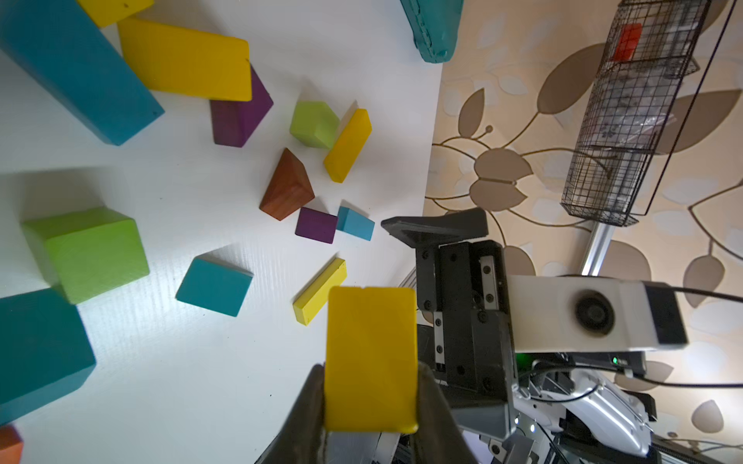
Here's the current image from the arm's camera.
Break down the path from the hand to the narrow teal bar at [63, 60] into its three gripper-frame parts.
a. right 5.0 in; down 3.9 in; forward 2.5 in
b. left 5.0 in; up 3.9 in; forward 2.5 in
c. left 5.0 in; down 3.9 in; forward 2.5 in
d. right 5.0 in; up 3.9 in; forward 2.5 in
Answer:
b. left 5.0 in; up 3.9 in; forward 2.5 in
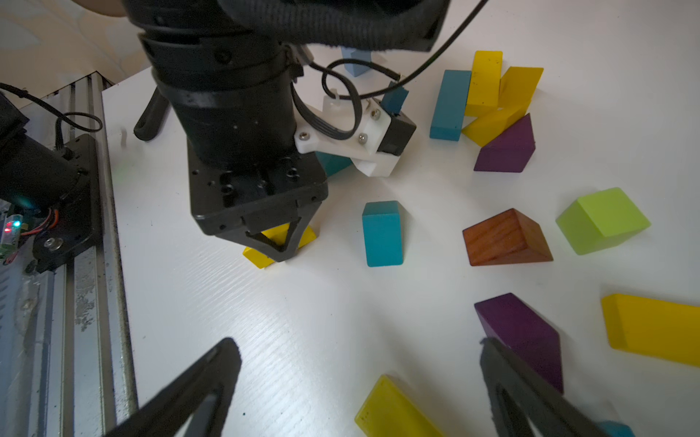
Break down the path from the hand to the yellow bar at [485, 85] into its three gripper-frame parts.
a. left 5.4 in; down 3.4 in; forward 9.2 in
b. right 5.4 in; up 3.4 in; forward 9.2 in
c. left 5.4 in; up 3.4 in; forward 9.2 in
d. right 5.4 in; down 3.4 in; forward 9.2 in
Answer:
b. right 5.4 in; up 3.4 in; forward 9.2 in
